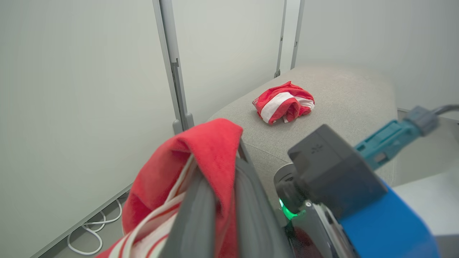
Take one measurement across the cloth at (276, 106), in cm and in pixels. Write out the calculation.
Actual span ≈ 16.5 cm
Edge pixels: (258, 114), (308, 92)
Apparent span = √((308 - 258)² + (114 - 92)²) = 55 px
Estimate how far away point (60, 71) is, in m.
0.431
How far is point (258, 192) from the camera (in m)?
0.066
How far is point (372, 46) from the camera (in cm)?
106.6
